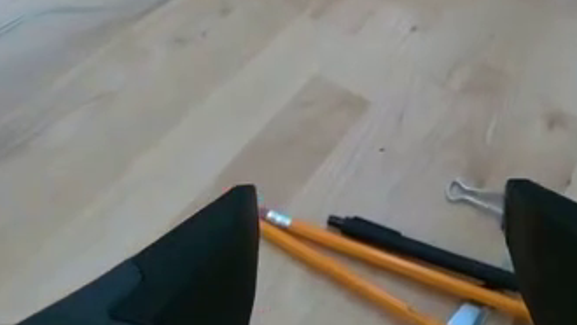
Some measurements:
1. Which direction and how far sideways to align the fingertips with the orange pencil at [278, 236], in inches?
Probably 1.4 inches left.
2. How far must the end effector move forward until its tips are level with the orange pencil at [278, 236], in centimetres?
About 17.8 centimetres along the axis.
